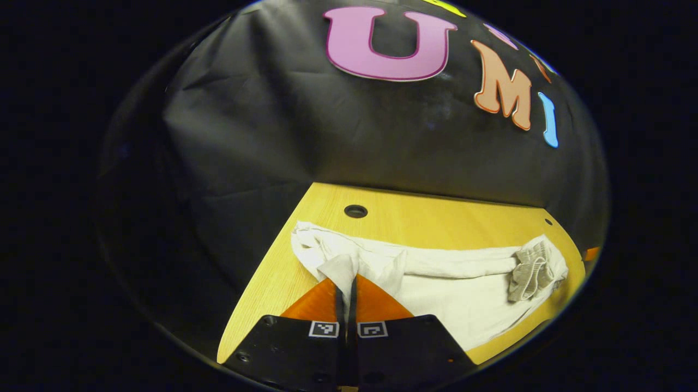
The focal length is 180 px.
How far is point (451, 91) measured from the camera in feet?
0.923

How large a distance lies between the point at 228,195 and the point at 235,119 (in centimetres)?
24.5

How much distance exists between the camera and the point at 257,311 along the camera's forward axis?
147 millimetres

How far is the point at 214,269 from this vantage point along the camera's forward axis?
17.10 inches

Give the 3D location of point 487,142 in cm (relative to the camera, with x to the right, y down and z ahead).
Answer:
(39.2, -18.3, 35.4)

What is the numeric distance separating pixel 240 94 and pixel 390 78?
34.3 cm

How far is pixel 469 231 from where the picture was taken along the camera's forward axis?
340 mm

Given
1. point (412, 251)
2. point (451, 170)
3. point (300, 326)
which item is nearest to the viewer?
point (300, 326)

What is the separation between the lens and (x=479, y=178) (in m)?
0.430

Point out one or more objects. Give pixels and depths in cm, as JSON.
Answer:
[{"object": "trousers", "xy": [463, 283], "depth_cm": 18.9}]

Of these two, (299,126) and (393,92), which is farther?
(299,126)

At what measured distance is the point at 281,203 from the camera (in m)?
0.488

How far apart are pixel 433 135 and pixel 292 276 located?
1.454 ft

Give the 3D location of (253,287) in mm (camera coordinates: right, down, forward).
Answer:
(-127, 133, 180)

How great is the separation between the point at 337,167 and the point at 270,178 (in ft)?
0.607

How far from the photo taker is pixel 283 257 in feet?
0.806

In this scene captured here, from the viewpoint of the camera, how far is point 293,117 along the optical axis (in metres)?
0.344

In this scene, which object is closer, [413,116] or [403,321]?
[403,321]
